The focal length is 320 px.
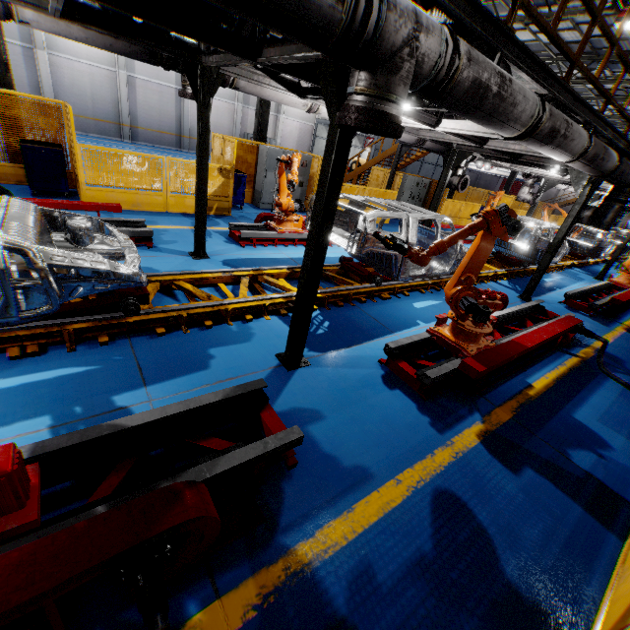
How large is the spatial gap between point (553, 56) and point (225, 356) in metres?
23.4

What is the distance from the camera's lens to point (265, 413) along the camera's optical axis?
10.4 feet

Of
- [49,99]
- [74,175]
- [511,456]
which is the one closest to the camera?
[511,456]

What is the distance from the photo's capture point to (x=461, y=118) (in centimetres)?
671

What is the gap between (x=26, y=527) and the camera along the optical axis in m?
1.87

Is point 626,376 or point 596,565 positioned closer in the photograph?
point 596,565

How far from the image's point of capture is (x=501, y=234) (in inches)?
163

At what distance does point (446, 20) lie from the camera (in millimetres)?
3658

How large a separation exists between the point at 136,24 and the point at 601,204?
35.0ft

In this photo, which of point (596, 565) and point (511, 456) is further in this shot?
point (511, 456)

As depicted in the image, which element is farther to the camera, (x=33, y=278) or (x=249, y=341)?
(x=249, y=341)

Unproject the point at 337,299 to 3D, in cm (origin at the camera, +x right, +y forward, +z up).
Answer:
(44, 625, 30)

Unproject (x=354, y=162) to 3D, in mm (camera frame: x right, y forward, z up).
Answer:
(3500, 27656, 13353)

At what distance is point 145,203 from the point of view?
29.3 feet

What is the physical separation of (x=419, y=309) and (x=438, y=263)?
231cm

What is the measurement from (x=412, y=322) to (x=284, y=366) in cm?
316

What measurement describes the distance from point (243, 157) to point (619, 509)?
1305 centimetres

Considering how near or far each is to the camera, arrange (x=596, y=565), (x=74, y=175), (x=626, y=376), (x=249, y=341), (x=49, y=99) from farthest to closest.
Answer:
(x=74, y=175), (x=49, y=99), (x=626, y=376), (x=249, y=341), (x=596, y=565)

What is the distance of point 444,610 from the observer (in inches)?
88.1

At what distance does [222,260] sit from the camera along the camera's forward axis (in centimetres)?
701

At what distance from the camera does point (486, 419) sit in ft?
13.6

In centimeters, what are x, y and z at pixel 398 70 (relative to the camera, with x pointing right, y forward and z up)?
(63, 239, 185)

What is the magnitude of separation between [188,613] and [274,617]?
0.53 m
